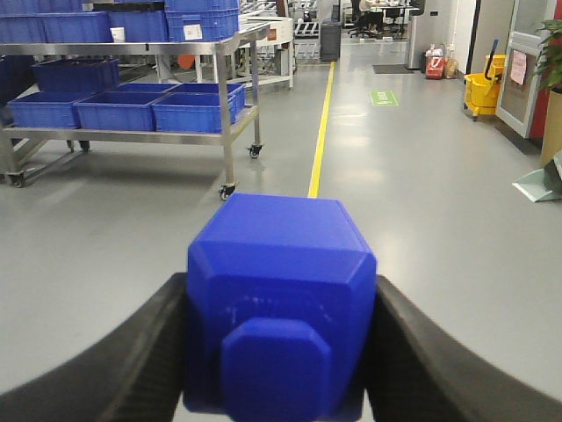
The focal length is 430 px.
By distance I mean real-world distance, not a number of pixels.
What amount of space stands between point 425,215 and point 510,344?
0.921 metres

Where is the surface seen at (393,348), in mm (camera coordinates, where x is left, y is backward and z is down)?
(-23, -92, 32)

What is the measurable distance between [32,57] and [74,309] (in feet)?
7.029

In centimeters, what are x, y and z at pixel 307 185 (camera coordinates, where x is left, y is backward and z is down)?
(-15.6, -269.4, -6.7)

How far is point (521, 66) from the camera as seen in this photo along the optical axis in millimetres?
3154

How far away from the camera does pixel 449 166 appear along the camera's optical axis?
293.9 cm

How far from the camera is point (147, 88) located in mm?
2857

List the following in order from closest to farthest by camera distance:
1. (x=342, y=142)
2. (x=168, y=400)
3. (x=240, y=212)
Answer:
(x=168, y=400), (x=240, y=212), (x=342, y=142)

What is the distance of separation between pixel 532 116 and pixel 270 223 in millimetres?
3387

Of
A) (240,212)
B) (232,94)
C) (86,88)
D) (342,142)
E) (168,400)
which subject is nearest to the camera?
(168,400)

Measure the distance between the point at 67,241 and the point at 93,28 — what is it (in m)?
1.143

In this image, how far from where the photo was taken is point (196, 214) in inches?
93.41

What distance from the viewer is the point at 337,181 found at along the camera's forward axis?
2.755 metres

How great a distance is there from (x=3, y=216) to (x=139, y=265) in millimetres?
1012

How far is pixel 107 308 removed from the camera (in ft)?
5.554

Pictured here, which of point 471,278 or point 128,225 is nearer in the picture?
point 471,278

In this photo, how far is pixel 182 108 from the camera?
240.0 centimetres

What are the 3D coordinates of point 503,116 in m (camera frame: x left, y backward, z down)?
(-1.760, -3.497, -0.641)

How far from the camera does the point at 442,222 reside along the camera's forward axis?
88.56 inches

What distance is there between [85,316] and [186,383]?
1.758 metres

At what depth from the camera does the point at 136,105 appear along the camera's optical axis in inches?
95.76

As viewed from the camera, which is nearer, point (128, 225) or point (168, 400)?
point (168, 400)

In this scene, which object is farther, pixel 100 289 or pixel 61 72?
pixel 61 72
